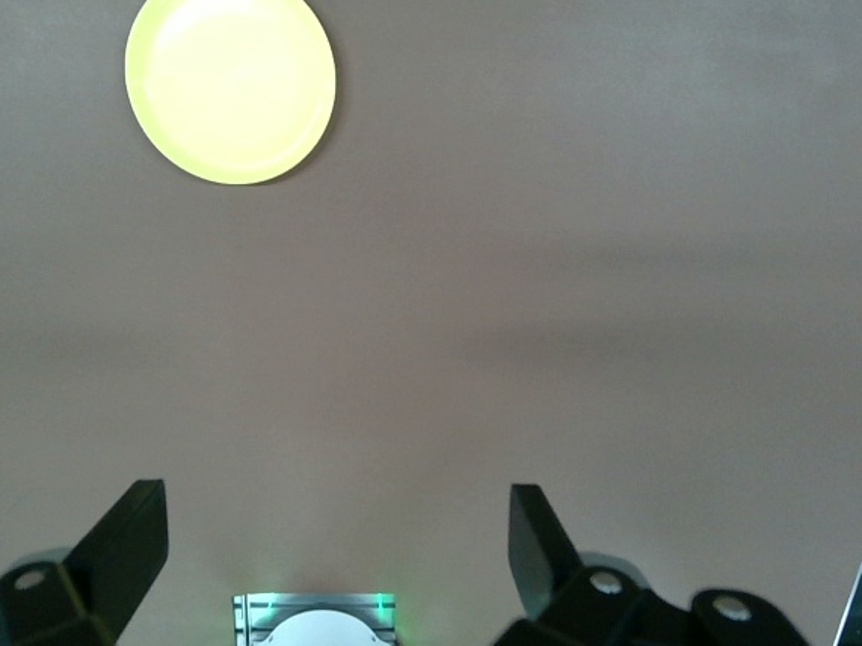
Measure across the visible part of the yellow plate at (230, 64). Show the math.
Real size ~ 18.4 cm
Opposite edges: (126, 74), (334, 74)
Apparent size = 334 - 126 = 208 px
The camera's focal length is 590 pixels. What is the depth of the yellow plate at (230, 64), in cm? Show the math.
Distance from the camera = focal length * real size / apparent size = 590 * 18.4 / 208 = 52.2 cm
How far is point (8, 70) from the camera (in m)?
0.521
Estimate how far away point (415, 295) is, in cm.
59.7
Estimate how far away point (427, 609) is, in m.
0.716
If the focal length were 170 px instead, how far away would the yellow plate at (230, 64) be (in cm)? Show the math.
Distance from the camera = focal length * real size / apparent size = 170 * 18.4 / 208 = 15.0 cm
